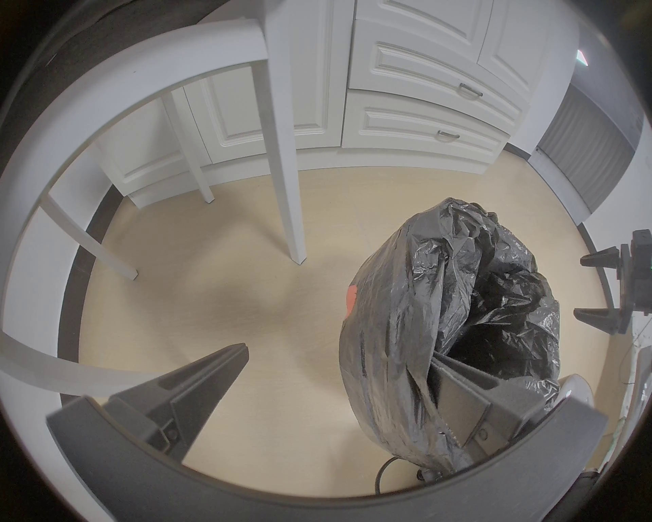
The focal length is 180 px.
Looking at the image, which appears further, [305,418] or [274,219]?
[274,219]

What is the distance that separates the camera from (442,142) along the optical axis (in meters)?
0.499

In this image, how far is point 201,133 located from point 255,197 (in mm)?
245

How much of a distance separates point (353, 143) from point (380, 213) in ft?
0.810

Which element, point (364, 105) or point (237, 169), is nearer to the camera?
point (364, 105)

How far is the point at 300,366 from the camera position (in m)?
0.292

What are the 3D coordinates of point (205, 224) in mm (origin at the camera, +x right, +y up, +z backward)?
(-342, 105, -438)

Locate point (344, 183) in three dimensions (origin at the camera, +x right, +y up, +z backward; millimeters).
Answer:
(60, 250, -534)

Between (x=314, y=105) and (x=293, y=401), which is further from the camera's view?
(x=314, y=105)

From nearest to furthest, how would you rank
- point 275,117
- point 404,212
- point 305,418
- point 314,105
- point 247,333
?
1. point 275,117
2. point 305,418
3. point 247,333
4. point 314,105
5. point 404,212

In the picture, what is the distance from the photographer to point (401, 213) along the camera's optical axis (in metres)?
0.483

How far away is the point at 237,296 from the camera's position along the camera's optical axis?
0.348 m

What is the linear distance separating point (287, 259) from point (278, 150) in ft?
0.853

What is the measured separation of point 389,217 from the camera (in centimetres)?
47.2

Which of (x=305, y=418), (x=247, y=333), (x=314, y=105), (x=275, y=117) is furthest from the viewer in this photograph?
(x=314, y=105)

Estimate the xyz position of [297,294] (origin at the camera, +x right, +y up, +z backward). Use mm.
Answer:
(-57, -67, -358)

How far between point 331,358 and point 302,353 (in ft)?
0.184

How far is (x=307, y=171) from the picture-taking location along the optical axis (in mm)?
560

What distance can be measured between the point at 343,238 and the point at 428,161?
0.530m

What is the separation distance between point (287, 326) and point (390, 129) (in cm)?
62.2

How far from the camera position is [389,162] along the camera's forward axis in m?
0.582

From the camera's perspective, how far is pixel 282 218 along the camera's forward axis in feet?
0.898

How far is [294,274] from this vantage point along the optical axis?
378 mm
